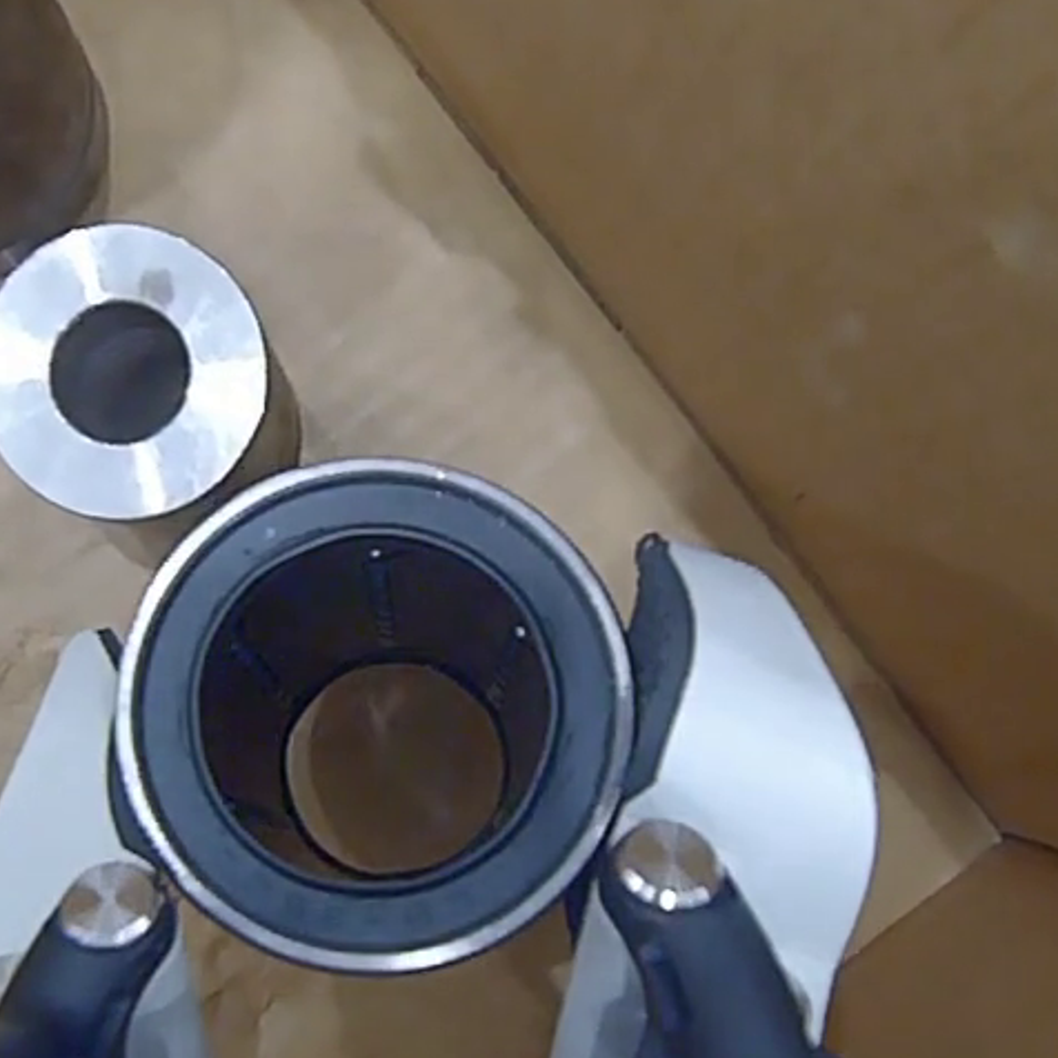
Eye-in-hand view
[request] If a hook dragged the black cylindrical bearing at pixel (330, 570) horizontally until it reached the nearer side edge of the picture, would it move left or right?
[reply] Left
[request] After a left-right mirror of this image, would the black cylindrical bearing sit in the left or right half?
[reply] Right
